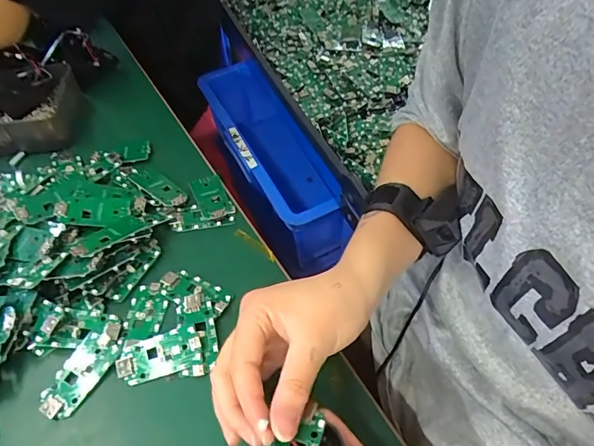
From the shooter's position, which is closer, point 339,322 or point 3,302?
point 339,322

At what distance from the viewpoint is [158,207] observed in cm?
41.6

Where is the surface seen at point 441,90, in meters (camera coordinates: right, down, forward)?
(0.109, -0.099, 0.314)

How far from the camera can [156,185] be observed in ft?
1.42

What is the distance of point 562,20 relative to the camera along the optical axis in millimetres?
199

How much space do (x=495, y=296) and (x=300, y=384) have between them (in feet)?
0.47

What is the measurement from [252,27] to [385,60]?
0.26 metres

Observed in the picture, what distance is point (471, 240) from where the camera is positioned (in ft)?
0.94

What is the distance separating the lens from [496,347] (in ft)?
1.05

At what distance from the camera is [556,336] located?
24.0 cm

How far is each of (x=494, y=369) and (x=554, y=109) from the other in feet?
0.67

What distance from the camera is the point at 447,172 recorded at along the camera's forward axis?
1.262ft

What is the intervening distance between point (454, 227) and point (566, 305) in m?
0.09

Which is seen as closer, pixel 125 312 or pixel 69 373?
pixel 69 373

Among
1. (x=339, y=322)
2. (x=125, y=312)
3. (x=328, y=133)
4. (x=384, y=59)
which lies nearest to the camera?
(x=339, y=322)

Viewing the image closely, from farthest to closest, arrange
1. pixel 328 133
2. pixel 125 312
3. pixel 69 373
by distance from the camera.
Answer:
pixel 328 133, pixel 125 312, pixel 69 373

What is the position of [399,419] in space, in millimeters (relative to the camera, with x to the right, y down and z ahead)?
(98, 189, 400)

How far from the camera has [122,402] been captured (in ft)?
1.01

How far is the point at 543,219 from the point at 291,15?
2.009ft

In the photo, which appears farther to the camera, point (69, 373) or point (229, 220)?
point (229, 220)

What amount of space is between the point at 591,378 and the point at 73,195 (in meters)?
0.42

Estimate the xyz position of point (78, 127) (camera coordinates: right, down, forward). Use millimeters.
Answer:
(-259, -113, 494)

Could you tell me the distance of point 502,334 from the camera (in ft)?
1.03
